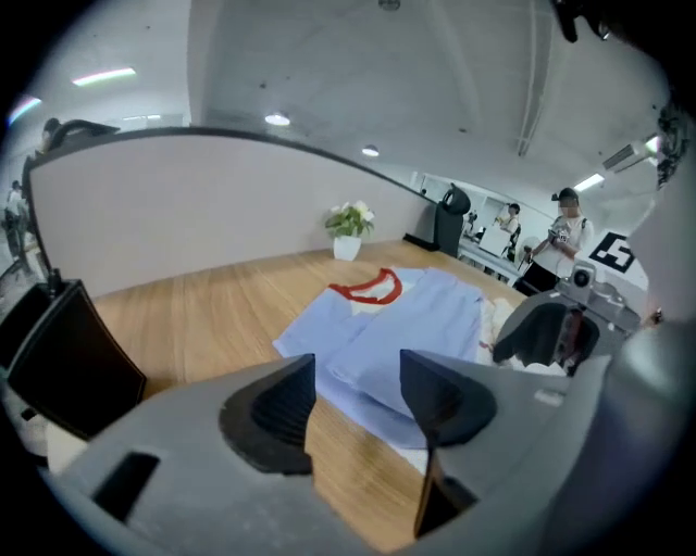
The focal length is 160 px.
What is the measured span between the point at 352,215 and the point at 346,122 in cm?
672.4

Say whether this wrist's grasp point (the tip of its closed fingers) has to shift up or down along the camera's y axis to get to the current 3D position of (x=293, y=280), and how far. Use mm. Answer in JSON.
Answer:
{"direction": "up", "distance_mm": 42}

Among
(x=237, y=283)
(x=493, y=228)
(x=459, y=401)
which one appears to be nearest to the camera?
(x=459, y=401)

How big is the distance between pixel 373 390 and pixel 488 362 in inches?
8.10

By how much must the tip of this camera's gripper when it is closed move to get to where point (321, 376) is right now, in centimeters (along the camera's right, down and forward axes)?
(-4.1, 5.0, 3.9)

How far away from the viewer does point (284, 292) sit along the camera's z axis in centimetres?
26.2

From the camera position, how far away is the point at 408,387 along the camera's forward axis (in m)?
0.079

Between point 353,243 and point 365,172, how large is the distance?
229 mm

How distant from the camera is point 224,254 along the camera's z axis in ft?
0.902

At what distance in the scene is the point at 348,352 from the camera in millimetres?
178

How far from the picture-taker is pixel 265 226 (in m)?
0.315

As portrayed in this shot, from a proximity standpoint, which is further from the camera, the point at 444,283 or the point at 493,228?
the point at 493,228

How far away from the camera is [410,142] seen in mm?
4351

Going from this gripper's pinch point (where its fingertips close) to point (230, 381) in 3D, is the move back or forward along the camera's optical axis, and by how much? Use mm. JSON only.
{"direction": "back", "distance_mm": 62}

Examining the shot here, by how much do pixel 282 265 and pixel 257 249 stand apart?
67 mm

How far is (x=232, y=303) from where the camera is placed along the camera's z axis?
0.685ft

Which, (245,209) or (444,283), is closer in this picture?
(245,209)

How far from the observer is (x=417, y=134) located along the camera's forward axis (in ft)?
13.275

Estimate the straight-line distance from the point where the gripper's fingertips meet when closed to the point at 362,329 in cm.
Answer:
11.2

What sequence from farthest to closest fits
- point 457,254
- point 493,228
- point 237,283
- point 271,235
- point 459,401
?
point 493,228 > point 457,254 > point 271,235 > point 237,283 > point 459,401

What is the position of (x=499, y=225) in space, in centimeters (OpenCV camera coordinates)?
(159.1, -54.3, 141.2)

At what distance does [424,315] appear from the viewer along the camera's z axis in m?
0.275

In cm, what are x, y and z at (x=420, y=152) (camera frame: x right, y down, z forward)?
(212.9, -397.0, 438.5)

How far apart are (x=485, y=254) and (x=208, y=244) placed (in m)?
1.856

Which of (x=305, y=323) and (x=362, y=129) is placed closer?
(x=305, y=323)

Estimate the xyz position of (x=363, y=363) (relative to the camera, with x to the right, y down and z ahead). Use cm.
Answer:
(1.0, 9.8, 16.8)

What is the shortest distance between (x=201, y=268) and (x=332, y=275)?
0.267 meters
